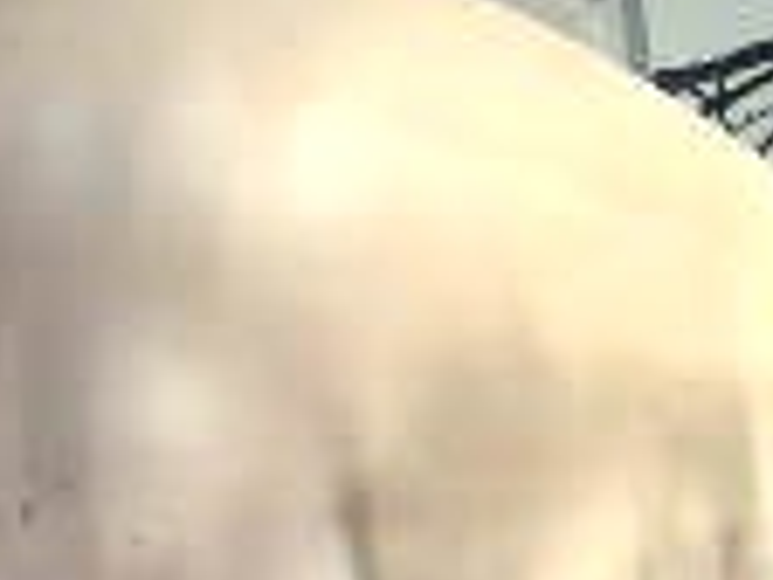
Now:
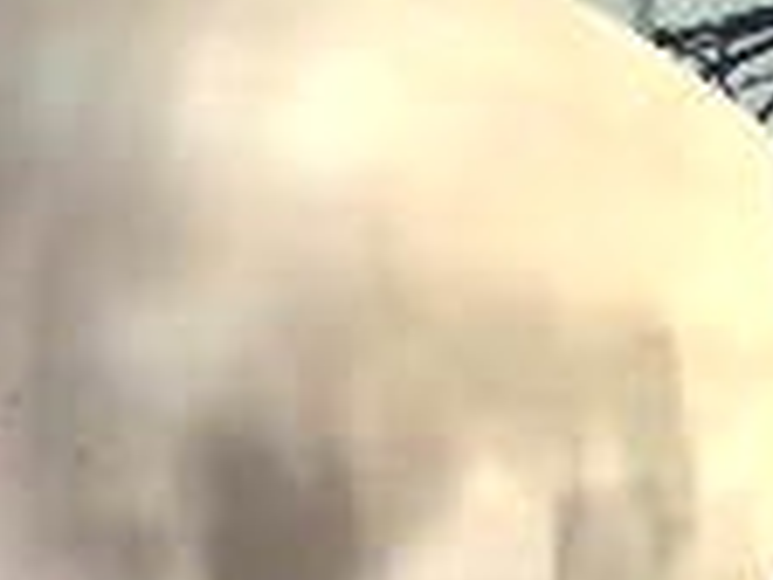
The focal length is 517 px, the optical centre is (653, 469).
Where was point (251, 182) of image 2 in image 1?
[296, 252]
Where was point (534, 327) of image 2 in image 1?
[576, 380]
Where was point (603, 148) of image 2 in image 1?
[624, 198]
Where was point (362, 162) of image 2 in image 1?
[402, 227]
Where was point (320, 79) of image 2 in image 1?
[354, 143]
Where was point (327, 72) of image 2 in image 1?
[360, 136]
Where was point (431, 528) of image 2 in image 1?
out of view
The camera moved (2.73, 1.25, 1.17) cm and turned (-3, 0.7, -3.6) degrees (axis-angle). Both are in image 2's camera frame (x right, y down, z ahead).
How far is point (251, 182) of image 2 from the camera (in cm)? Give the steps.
Match in image 1: (296, 252)
Lens distortion: too large to triangulate
Estimated depth: about 20.0 cm
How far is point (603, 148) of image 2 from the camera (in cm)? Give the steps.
Match in image 1: (624, 198)
Lens distortion: too large to triangulate
Estimated depth: about 39.4 cm
